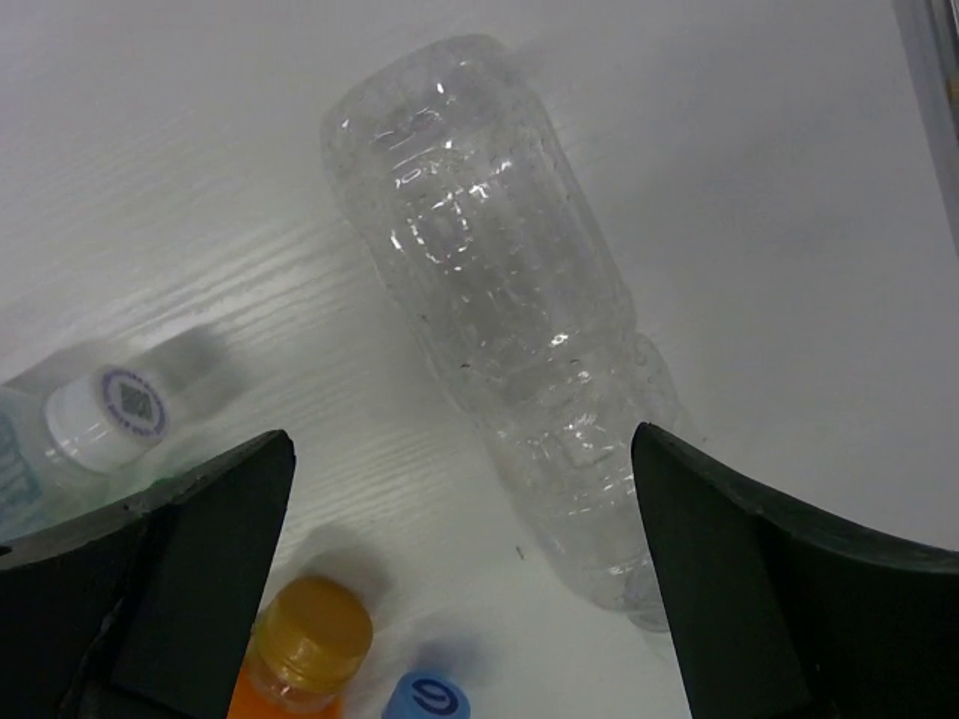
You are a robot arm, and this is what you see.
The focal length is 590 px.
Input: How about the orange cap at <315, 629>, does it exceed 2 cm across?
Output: Yes
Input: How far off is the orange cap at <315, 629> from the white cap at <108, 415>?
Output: 9.9 cm
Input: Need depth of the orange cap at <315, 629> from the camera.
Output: 20.6 cm
